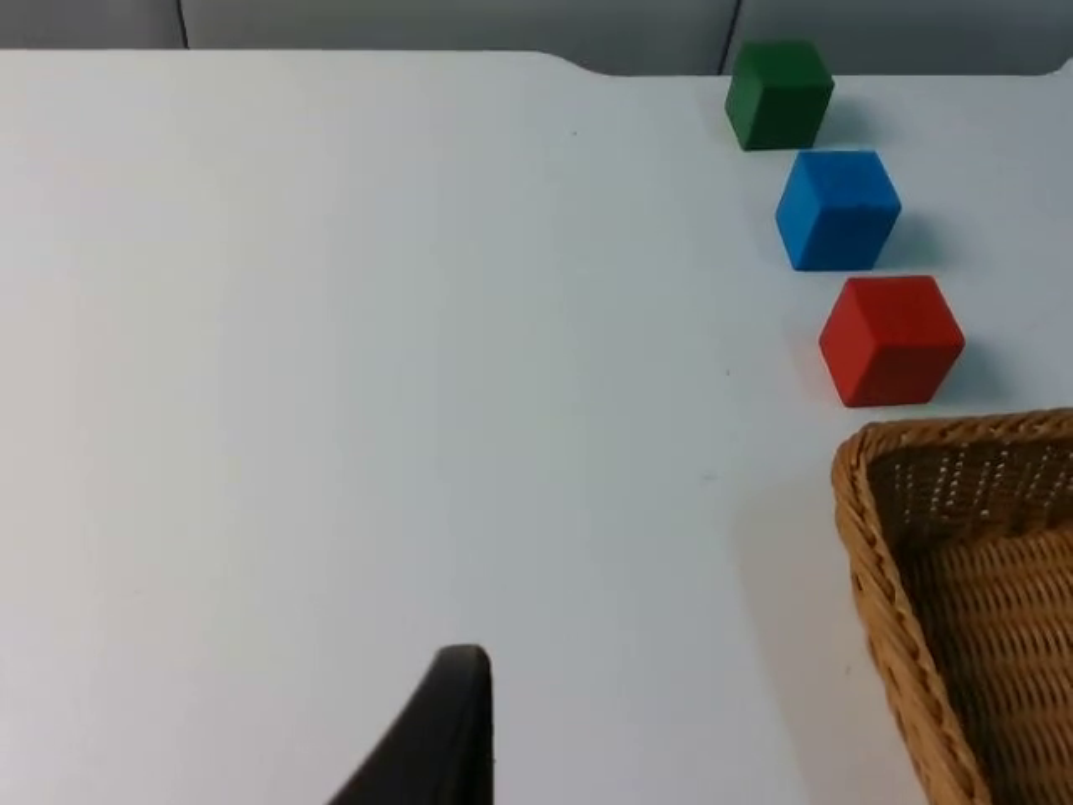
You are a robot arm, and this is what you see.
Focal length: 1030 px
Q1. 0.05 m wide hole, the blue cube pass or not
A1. no

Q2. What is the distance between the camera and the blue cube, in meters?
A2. 0.587 m

